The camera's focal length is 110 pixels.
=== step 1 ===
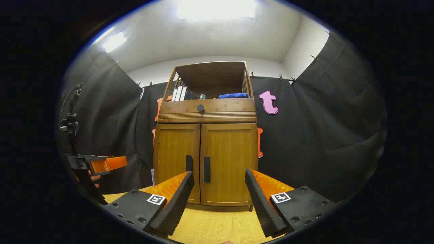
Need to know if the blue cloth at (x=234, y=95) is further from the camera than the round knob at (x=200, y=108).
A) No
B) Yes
B) Yes

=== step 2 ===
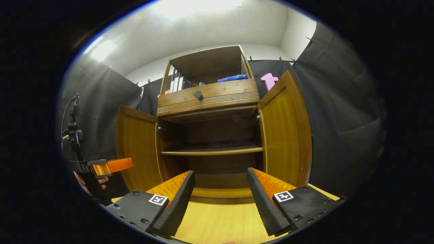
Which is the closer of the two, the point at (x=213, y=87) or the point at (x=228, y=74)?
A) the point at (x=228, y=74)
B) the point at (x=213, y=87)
B) the point at (x=213, y=87)

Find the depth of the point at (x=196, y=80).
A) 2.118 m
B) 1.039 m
B) 1.039 m

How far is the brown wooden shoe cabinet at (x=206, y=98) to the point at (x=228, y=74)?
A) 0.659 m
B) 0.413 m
A) 0.659 m

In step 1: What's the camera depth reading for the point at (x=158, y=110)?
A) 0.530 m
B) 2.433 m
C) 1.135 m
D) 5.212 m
C) 1.135 m

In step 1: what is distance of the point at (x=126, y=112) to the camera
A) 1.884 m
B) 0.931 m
B) 0.931 m

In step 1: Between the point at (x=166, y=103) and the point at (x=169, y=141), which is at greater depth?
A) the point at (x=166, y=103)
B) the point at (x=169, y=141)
A) the point at (x=166, y=103)

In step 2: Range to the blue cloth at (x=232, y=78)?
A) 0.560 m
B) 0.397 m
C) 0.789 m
A) 0.560 m

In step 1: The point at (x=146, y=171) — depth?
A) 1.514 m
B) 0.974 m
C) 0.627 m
B) 0.974 m

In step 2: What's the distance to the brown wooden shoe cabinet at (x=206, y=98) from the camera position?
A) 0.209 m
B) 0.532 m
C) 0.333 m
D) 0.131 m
B) 0.532 m

